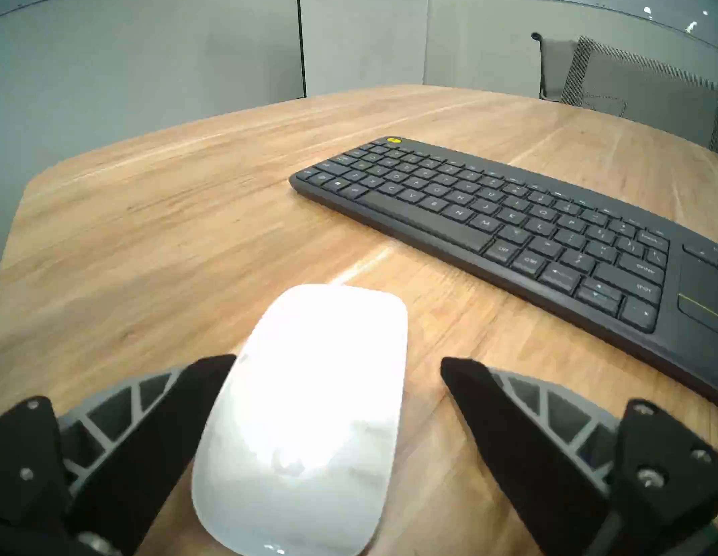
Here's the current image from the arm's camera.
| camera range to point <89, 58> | 1.14 meters. |
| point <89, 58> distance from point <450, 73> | 2.44 meters. |
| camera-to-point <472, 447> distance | 0.11 meters. |
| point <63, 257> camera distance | 0.19 meters. |
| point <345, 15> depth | 1.73 meters. |
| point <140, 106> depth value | 1.43 meters. |
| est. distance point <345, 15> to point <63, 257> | 2.17 meters. |
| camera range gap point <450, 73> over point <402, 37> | 0.33 meters. |
